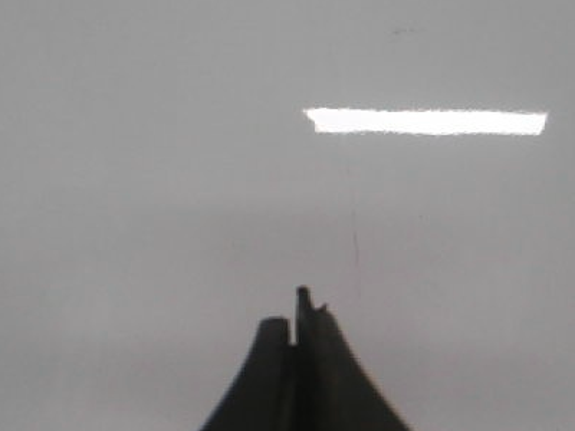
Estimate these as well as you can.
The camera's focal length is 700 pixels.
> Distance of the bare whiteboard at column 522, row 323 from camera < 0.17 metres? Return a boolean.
False
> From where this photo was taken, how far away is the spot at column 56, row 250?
0.324 metres.
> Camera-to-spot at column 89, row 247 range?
0.322 metres.
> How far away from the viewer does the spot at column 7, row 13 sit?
0.330 metres.
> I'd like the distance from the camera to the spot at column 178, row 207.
0.317 metres.
